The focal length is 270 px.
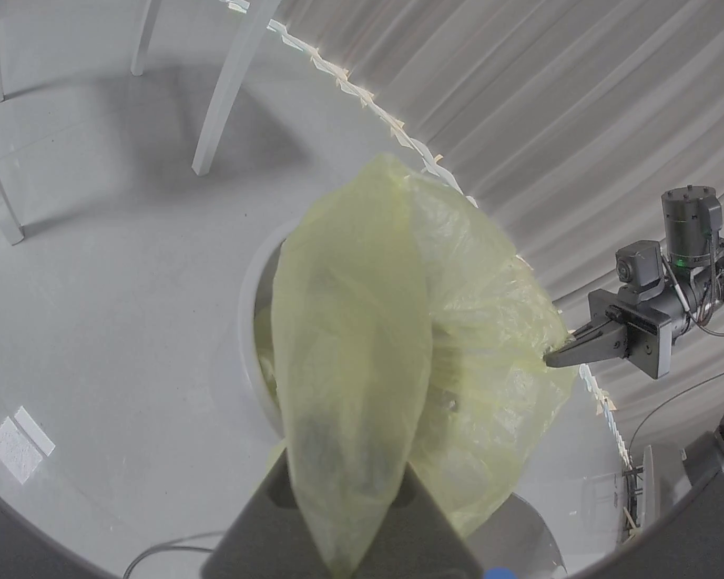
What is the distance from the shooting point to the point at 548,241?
1.255m

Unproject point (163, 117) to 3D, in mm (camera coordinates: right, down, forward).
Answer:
(-413, -357, 412)

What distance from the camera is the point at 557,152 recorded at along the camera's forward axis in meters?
0.979

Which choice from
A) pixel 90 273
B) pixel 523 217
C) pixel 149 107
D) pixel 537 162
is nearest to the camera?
pixel 90 273

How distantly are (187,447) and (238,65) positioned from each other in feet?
1.665

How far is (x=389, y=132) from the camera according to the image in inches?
44.35

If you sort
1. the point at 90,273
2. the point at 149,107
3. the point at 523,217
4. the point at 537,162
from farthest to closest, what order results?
1. the point at 523,217
2. the point at 537,162
3. the point at 149,107
4. the point at 90,273

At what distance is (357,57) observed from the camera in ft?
3.271

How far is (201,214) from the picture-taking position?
15.88 inches

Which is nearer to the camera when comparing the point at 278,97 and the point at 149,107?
the point at 149,107

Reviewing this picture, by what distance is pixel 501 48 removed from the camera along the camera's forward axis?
2.605 feet

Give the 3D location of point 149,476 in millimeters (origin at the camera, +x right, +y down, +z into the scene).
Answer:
(-237, 226, 228)

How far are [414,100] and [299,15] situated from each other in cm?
72.7

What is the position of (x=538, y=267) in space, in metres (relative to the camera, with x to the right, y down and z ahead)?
(0.973, -0.102, 1.368)

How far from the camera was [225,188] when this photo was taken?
1.496ft

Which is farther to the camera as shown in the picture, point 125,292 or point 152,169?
point 152,169

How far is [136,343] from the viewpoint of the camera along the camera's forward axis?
0.278 meters

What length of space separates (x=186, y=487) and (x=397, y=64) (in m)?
1.493

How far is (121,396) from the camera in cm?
24.3

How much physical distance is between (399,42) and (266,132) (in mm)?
875

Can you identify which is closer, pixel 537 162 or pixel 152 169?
pixel 152 169

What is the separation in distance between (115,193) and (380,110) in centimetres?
119.4

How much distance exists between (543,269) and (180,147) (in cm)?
166.0
